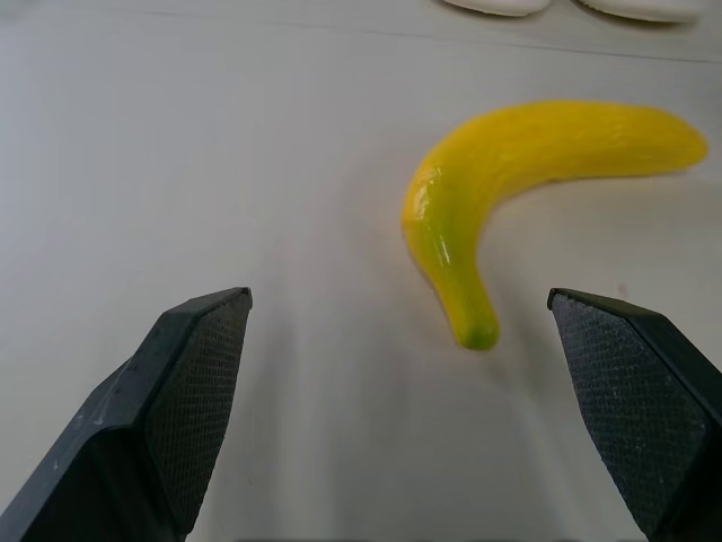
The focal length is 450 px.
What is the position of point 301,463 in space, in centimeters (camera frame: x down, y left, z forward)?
(4.7, 1.5, 11.0)

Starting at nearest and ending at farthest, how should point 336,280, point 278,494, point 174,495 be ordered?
point 174,495, point 278,494, point 336,280

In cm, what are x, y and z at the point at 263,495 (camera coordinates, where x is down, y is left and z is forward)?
(5.3, 2.3, 10.4)

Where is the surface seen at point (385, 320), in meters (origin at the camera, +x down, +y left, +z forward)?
(0.015, -0.007, 0.136)

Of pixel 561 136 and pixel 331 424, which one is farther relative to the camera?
pixel 561 136

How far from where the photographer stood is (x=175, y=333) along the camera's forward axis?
70 millimetres

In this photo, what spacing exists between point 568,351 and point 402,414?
45 millimetres

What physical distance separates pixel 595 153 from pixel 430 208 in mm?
79

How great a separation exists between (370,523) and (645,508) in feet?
0.193

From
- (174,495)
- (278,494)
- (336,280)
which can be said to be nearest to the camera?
(174,495)

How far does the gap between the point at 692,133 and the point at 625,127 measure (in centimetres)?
3.3

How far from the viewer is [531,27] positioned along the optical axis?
11.21 inches

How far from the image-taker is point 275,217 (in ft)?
0.532

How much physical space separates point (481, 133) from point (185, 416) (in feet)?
0.440

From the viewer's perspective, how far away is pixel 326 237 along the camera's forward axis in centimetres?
15.7

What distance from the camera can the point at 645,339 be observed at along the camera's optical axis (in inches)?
2.73

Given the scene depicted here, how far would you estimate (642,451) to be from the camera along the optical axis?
6.9cm

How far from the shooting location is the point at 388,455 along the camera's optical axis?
112mm

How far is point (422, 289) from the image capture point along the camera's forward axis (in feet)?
0.477

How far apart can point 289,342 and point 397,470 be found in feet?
0.150

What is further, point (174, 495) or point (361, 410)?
point (361, 410)

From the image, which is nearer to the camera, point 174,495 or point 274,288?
point 174,495

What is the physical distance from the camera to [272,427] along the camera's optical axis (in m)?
0.114
